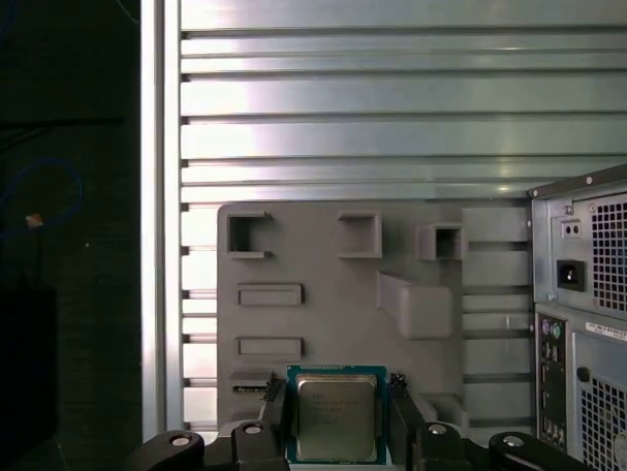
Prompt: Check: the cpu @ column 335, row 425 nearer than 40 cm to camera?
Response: yes

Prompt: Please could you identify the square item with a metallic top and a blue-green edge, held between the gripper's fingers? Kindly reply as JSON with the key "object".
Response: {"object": "CPU"}

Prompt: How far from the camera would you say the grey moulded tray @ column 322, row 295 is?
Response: 36.3 cm

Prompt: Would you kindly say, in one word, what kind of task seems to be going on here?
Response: Assembly

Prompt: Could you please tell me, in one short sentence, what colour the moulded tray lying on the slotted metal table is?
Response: The moulded tray is grey.

